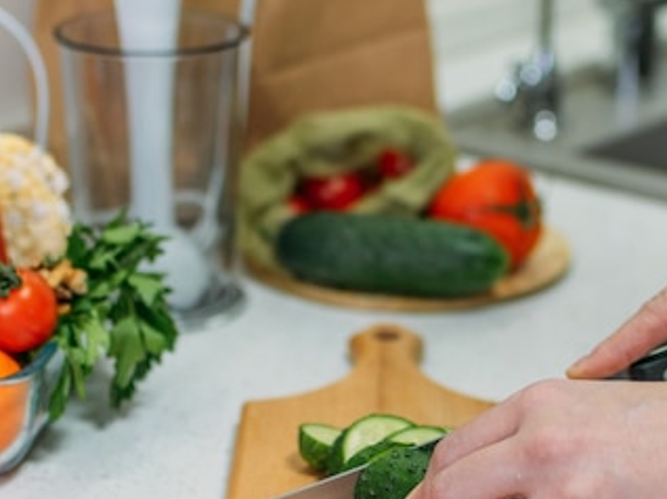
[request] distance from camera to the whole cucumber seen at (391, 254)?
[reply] approximately 64.6 in
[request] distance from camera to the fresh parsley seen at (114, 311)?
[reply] approximately 57.6 in
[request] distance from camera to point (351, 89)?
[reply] approximately 70.6 in
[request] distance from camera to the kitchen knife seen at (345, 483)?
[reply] approximately 52.2 in
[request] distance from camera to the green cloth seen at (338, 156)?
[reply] approximately 68.3 in
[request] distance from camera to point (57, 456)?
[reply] approximately 56.8 in
